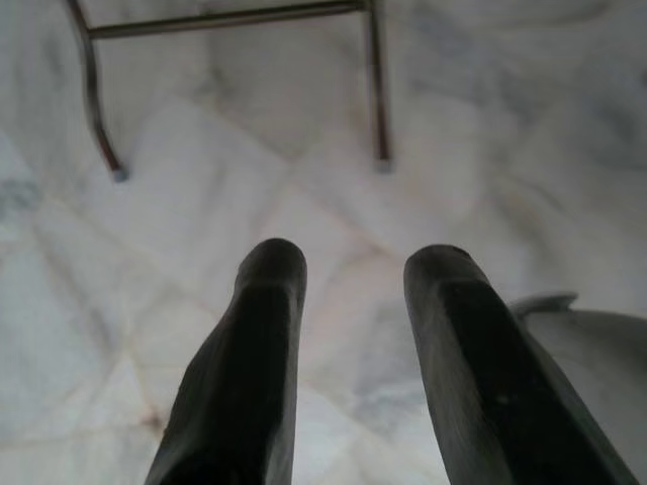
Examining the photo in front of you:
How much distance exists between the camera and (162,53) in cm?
74.9

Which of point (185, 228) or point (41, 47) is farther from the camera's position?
point (41, 47)

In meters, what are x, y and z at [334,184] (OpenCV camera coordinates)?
(0.015, -0.088, 0.656)

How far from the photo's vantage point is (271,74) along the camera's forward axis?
71.7cm

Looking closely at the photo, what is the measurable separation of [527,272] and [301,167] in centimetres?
37.9

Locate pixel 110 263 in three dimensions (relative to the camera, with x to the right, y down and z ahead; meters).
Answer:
(-0.369, 0.040, 0.718)

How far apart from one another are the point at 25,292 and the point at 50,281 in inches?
2.12

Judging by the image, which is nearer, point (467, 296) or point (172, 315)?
point (467, 296)

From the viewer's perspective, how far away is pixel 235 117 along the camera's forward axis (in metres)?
0.71

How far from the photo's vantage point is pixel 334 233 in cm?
64.7

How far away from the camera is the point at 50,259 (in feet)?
2.44

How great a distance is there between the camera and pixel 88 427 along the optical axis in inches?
27.95

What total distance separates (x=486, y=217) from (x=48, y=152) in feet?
2.56

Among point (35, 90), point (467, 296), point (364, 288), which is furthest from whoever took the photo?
point (35, 90)

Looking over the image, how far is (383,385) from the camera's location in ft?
2.06

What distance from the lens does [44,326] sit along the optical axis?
28.94 inches

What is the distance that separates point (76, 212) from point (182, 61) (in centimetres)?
33.2

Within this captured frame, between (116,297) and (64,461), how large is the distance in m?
0.30

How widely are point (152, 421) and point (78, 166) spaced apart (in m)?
0.47

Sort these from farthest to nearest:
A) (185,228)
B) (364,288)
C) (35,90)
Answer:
(35,90), (185,228), (364,288)

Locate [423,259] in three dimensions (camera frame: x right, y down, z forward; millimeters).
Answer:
(23, 4, 96)

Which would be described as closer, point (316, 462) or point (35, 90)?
point (316, 462)

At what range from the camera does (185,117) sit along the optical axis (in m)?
0.73
